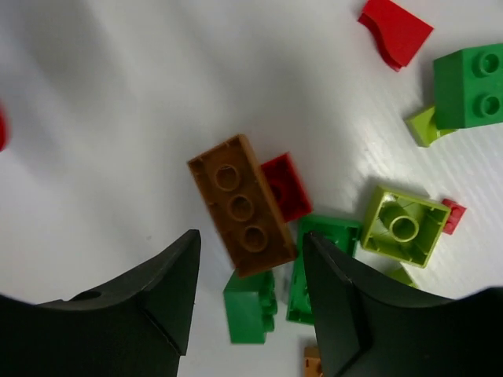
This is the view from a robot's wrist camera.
To head to the green brick at pixel (x=248, y=296), should the red lego at pixel (x=280, y=172) move down or up in the image? Down
Which direction, right or left, takes the gripper closer to the red lego at pixel (x=280, y=172)? Right
